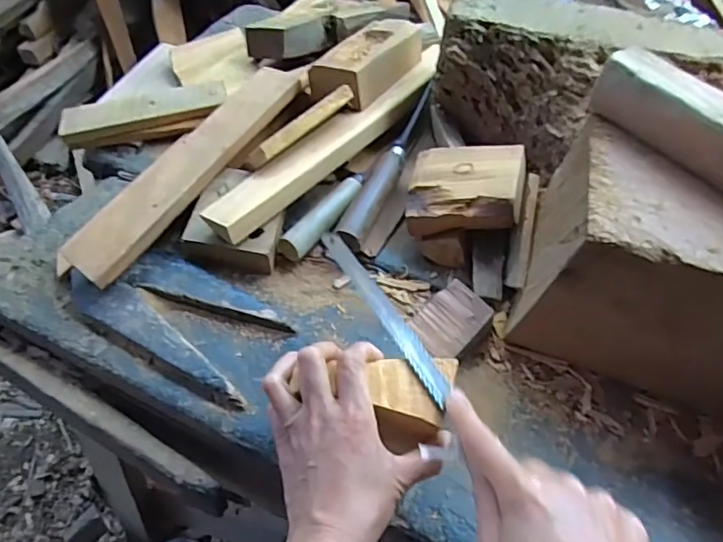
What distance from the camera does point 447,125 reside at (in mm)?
623

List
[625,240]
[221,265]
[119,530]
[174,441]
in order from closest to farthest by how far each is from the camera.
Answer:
[625,240], [174,441], [221,265], [119,530]

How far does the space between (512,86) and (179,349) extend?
0.412 metres

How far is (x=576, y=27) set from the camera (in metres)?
0.531

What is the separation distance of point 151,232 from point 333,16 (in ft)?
1.278

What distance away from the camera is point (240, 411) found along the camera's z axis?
45.7 centimetres

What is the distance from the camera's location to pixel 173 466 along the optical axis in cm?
46.1

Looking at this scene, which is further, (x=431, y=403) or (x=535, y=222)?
(x=535, y=222)

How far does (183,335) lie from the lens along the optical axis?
49.4 cm

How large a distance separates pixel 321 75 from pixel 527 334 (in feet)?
1.196

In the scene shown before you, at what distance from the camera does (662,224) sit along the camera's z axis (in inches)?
14.98

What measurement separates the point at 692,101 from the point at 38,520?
3.868 ft

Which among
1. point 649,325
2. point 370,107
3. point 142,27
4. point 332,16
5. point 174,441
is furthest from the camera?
point 142,27

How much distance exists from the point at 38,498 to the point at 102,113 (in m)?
0.784

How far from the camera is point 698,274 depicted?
0.366m

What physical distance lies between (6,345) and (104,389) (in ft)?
0.385

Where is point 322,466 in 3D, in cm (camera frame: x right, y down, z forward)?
(-2.5, 12.4, 34.4)

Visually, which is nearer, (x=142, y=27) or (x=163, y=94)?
(x=163, y=94)

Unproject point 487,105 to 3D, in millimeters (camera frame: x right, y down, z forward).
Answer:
(131, -173, 577)

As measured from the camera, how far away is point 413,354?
15.80 inches

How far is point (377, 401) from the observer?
1.233 ft

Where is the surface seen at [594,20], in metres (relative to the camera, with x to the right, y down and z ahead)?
(0.226, -0.244, 0.544)
